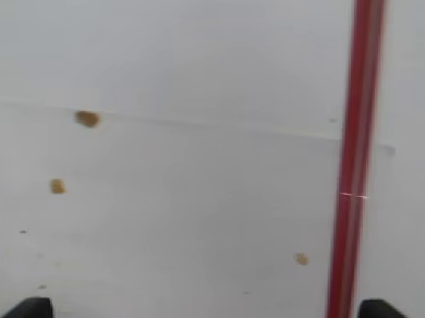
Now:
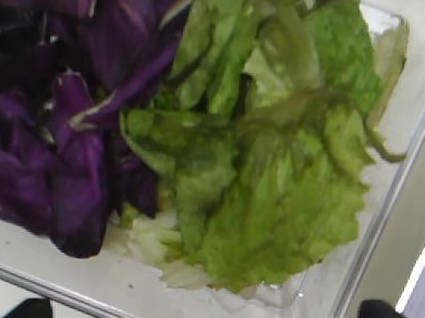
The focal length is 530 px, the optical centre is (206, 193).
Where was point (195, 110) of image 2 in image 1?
out of view
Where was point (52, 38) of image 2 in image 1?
out of view
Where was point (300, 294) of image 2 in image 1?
out of view
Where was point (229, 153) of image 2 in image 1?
out of view
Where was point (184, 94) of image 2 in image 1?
out of view
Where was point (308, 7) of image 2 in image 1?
out of view
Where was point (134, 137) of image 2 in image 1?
out of view
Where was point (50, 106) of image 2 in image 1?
out of view
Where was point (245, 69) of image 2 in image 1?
out of view
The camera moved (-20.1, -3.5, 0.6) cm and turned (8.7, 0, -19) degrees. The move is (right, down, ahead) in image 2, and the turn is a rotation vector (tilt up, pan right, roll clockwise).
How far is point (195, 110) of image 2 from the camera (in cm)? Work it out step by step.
In image 1: out of view, so can't triangulate
Depth by eye ≈ 17.5 cm
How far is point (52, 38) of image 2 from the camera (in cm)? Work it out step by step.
In image 1: out of view, so can't triangulate
Depth by eye ≈ 17.8 cm
